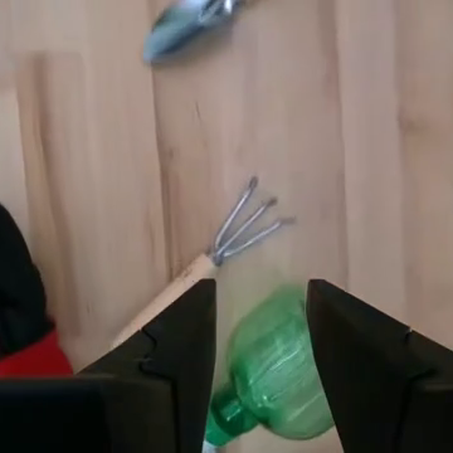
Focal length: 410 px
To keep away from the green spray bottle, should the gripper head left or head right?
Left.

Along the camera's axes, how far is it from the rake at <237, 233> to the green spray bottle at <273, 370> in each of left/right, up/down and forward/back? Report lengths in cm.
Right by 2.0 centimeters, down by 7.9 centimeters, back by 6.3 centimeters.

